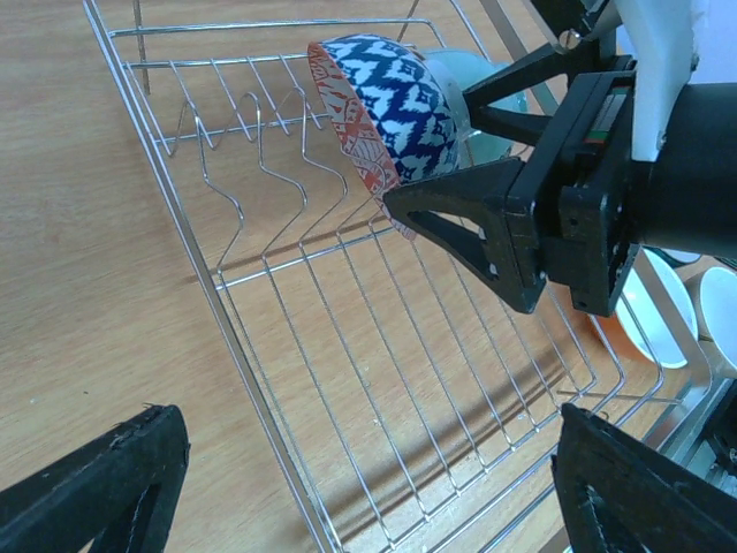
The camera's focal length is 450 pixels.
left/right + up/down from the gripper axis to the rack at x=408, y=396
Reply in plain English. The sideways and vertical offset from the gripper's axis to the rack at x=408, y=396 is 1.2 inches to the right and 6.4 inches down.
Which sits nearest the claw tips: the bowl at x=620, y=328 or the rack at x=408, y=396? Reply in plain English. The jaws are nearer to one of the bowl at x=620, y=328 and the rack, namely the rack.
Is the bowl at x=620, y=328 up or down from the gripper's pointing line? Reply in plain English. In the gripper's own frame, pointing straight at the bowl at x=620, y=328 requires the gripper to move down.
